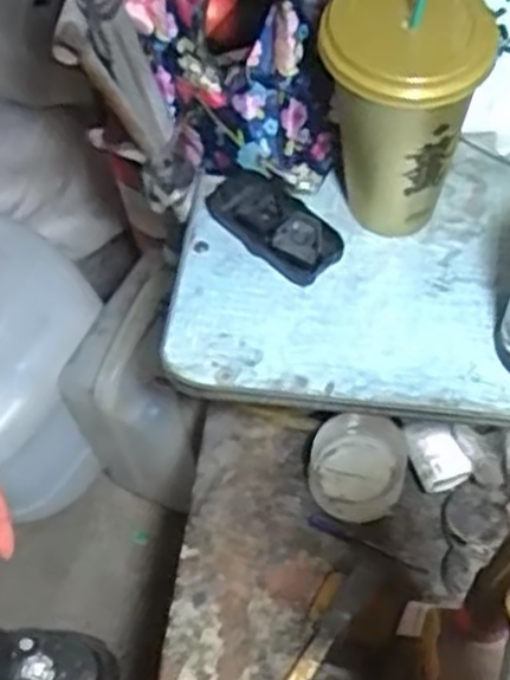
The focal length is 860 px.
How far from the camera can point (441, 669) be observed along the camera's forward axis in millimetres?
493

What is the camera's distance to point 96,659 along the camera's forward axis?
1.05 meters

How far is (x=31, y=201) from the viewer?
133.4 centimetres

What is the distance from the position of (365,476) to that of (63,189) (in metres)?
0.71

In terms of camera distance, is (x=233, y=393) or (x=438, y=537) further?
(x=438, y=537)

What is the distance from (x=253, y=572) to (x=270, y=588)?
21 millimetres

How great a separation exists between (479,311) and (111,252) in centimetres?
83.4

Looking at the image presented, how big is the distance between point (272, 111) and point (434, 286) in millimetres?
181

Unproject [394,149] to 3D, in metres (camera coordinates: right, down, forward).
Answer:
(0.099, -0.128, 0.624)

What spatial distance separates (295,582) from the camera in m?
0.76

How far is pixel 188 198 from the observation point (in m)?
0.76

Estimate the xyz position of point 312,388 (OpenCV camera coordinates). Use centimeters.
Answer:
(4.5, 3.8, 65.1)

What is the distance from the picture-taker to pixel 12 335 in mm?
1032

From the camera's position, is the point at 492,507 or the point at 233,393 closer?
the point at 233,393

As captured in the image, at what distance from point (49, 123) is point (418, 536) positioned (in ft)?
2.80

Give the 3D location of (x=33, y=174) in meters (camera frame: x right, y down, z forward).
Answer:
(-0.310, -0.225, 1.344)

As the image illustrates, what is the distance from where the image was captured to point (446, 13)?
1.965 ft

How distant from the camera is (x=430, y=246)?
2.346ft

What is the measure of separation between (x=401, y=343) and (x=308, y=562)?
9.25 inches

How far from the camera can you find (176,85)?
0.71 meters
